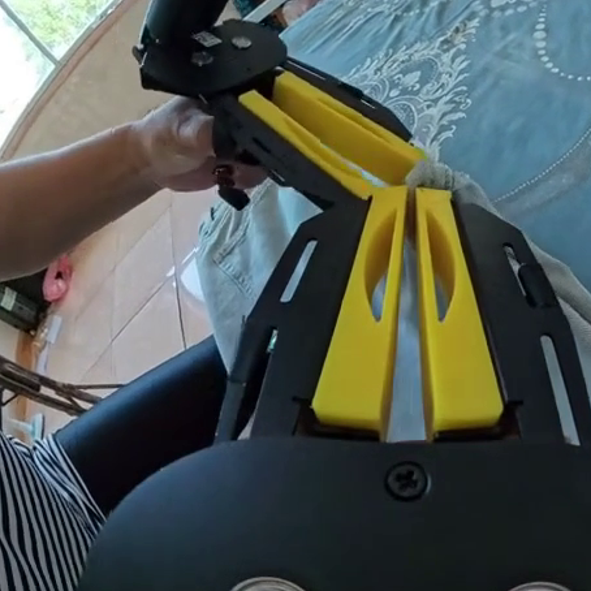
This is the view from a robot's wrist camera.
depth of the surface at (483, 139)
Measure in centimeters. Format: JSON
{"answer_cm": 44.9}
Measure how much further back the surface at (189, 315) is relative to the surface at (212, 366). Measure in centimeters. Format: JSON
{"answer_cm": 155.7}
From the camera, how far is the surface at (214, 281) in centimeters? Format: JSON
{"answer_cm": 63.9}
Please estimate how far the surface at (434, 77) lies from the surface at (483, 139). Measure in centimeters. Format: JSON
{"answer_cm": 21.8}
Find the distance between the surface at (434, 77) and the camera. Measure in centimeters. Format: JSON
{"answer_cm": 56.4}
